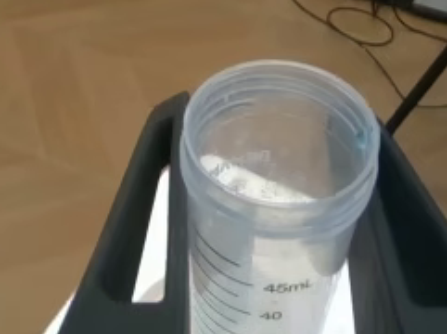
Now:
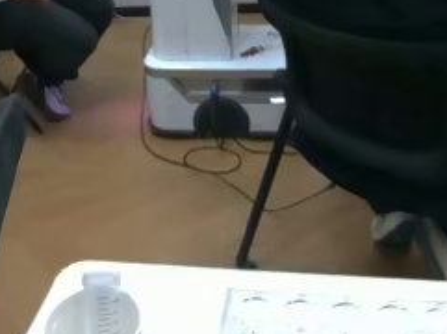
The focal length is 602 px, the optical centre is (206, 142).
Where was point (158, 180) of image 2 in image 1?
[293, 34]
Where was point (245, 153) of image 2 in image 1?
[401, 27]
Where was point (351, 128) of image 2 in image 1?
out of view
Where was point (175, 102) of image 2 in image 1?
out of view
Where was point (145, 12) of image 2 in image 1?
out of view
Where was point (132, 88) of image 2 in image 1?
out of view
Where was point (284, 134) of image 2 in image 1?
out of view
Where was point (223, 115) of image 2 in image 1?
out of view
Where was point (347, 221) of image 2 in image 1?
out of view
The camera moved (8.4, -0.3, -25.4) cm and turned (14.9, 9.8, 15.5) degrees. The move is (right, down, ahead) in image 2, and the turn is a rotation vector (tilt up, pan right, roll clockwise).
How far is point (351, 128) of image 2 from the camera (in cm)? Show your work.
Same point in image 1: out of view, so can't triangulate
Estimated depth ≈ 121.5 cm
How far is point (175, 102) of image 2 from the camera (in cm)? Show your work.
Same point in image 1: out of view, so can't triangulate
Estimated depth ≈ 218.3 cm
